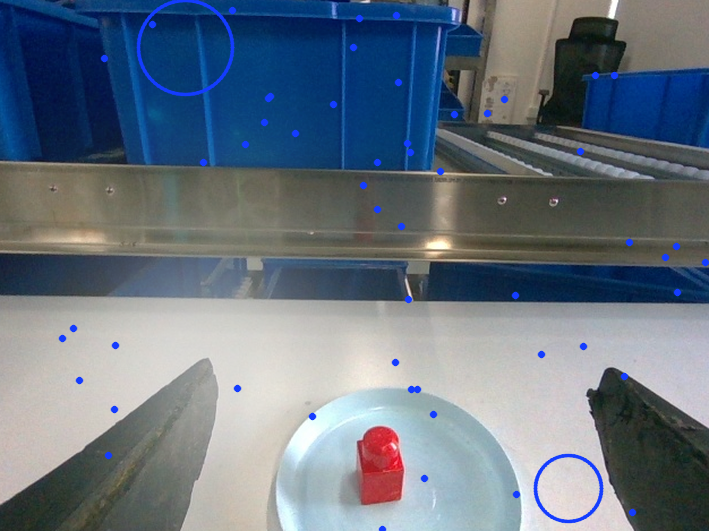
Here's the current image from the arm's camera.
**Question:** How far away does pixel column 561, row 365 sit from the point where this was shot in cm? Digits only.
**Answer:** 48.7

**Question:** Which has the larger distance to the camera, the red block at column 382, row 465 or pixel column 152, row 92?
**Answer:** pixel column 152, row 92

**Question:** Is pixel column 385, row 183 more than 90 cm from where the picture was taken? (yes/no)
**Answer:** No

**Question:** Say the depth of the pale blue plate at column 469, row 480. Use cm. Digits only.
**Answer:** 35.2

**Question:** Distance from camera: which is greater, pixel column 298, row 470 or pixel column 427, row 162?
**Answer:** pixel column 427, row 162

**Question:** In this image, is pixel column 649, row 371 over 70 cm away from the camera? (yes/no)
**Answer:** No

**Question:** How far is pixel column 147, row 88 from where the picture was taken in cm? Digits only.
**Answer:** 44.6

